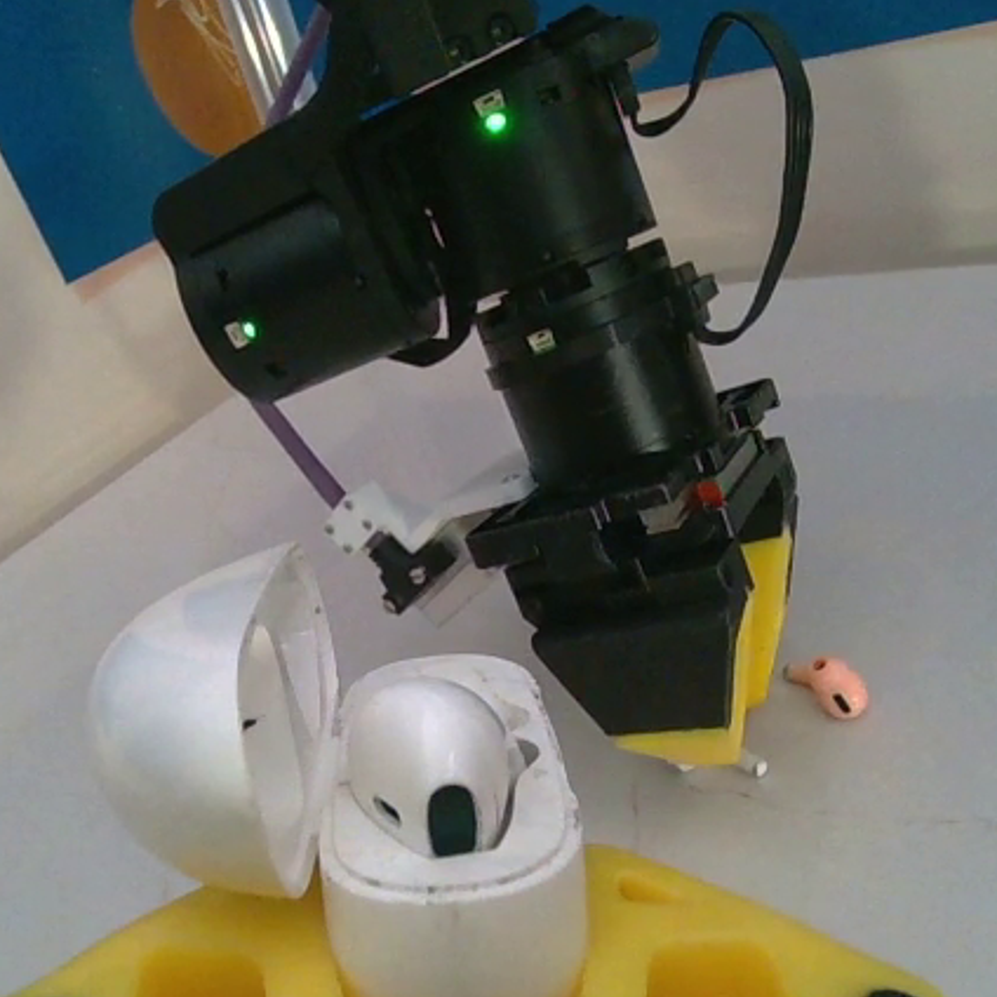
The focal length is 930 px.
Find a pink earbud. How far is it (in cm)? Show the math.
Position in the image: (833, 690)
Edges: (807, 663), (863, 713)
Size in the image = √((863 − 807)² + (713 − 663)²) = 75 px
Real size ≈ 2.3 cm
Distance = focal length × real size ÷ size in the image = 930 × 2.3 ÷ 75 = 28.5 cm
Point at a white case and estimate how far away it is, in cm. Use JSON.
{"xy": [452, 955], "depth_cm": 6.2}
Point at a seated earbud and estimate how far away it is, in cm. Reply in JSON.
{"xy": [431, 770], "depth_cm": 6.6}
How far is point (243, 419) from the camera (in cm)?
70.2
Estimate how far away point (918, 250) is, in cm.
63.5
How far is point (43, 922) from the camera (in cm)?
32.8
